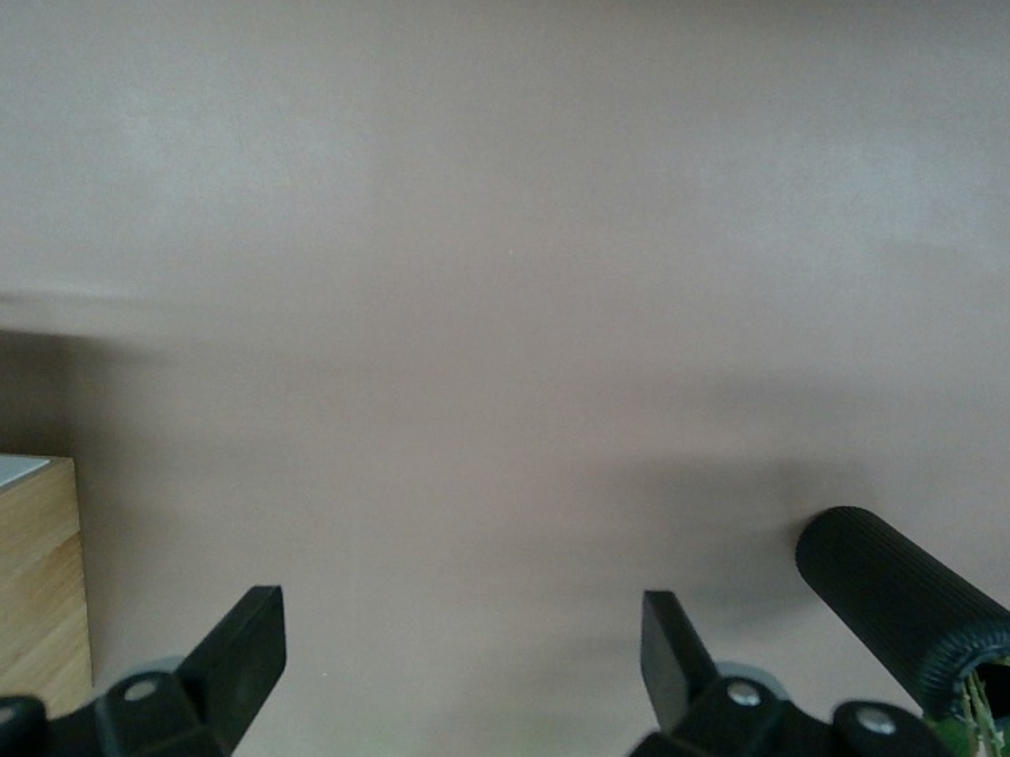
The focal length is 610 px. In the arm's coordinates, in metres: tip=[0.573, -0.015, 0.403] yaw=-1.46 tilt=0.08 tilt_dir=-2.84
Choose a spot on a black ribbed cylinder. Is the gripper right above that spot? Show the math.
Black ribbed cylinder: at (927, 623)
Spot straight below the gripper: (485, 360)
Gap right in the picture ≈ 0.321 m
Gap up in the picture ≈ -0.176 m
Picture right, in the arm's axes = (cos(yaw), sin(yaw)) = (cos(-1.46), sin(-1.46)) = (0.111, -0.994)
Picture up, in the arm's axes = (-sin(yaw), cos(yaw)) = (0.994, 0.111)
Move = gap right × picture right + gap up × picture up = 0.321 × (0.111, -0.994) + (-0.176) × (0.994, 0.111) = (-0.139, -0.339) m
New position = tip + move = (0.573, -0.015) + (-0.139, -0.339) = (0.434, -0.354) m
Length of the move = √((-0.139)² + (-0.339)²) = 0.366 m
Lined up (within 0.02 m)? 0.366 ≥ 0.02, so no
